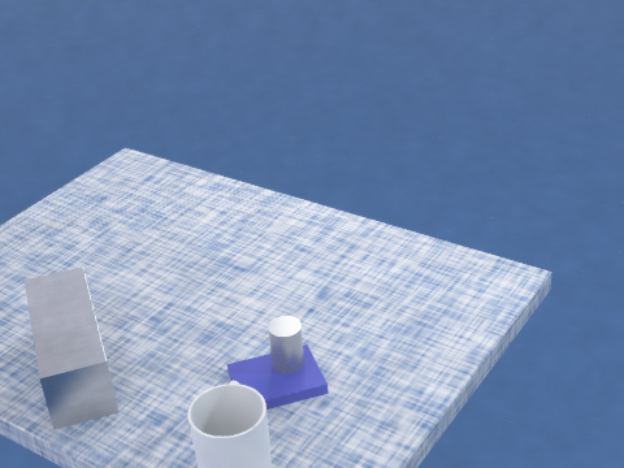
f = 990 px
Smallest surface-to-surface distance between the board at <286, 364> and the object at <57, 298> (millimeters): 124 mm
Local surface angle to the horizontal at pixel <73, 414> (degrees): 90 deg
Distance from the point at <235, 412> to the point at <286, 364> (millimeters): 111 mm
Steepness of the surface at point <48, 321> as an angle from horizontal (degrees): 0 deg
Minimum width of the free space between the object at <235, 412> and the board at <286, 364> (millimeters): 28 mm
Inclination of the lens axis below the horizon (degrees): 33 deg
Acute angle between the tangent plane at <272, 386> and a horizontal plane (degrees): 0 deg
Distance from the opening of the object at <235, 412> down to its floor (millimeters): 82 mm
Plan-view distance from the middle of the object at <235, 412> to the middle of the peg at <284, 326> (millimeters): 156 mm
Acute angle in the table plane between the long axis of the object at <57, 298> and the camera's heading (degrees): 16 deg
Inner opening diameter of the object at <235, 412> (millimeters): 67 mm
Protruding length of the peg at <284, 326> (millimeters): 51 mm
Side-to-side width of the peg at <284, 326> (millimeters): 35 mm
